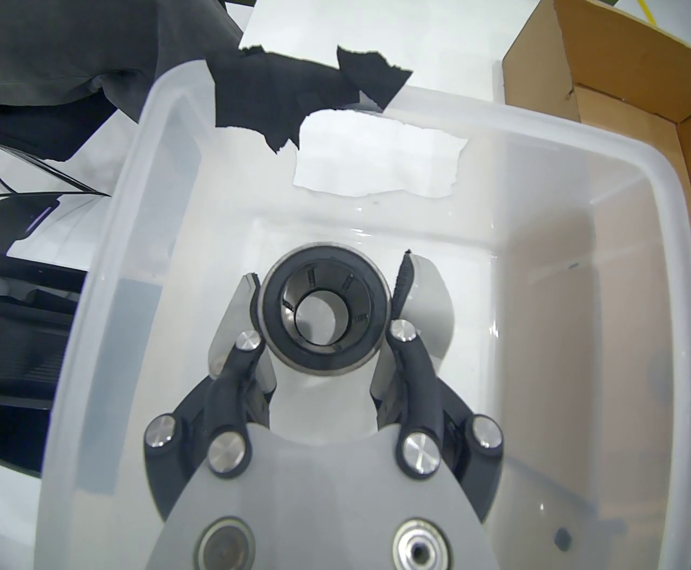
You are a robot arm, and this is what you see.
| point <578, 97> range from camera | 0.22 metres |
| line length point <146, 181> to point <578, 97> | 0.34 metres |
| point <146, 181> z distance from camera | 0.08 metres |
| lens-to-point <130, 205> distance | 0.07 metres |
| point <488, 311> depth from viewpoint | 0.17 metres |
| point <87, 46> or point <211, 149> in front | point <211, 149> |
